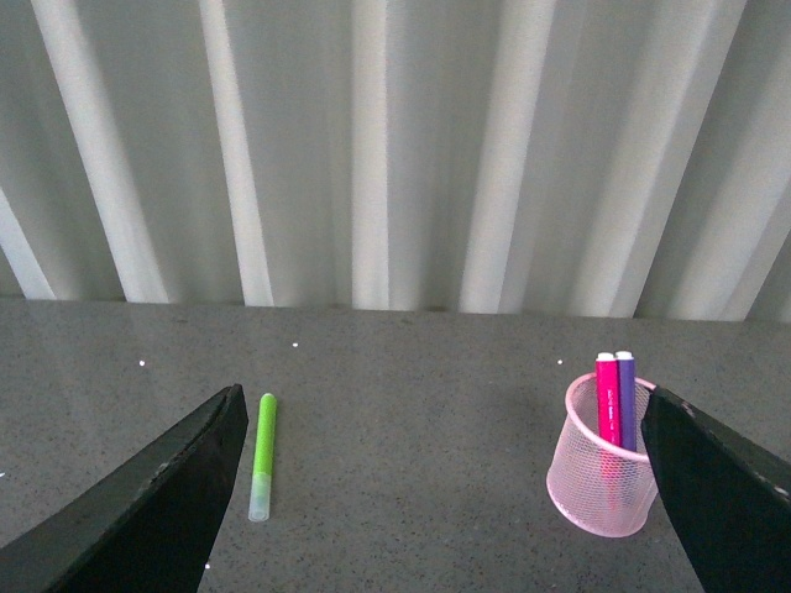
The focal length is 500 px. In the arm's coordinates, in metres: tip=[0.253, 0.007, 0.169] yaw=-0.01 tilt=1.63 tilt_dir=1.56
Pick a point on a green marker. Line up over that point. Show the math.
Green marker: pixel (261, 456)
Spot straight below the gripper: below the image
Gap right in the image ~ -0.119 m
Gap up in the image ~ 0.240 m
Image right, in the arm's axes = (cos(yaw), sin(yaw)) = (cos(-0.01), sin(-0.01)) = (1.000, -0.010)
Image up, in the arm's axes = (-sin(yaw), cos(yaw)) = (0.010, 1.000)
Move = gap right * image right + gap up * image up = -0.119 * (1.000, -0.010) + 0.240 * (0.010, 1.000) = (-0.117, 0.241) m
Target = tip + move = (0.253, 0.007) + (-0.117, 0.241) = (0.136, 0.248) m
Length of the move = sqrt((-0.117)**2 + 0.241**2) = 0.268 m
Lined up to begin with (within 0.02 m)? 0.268 >= 0.02, so no
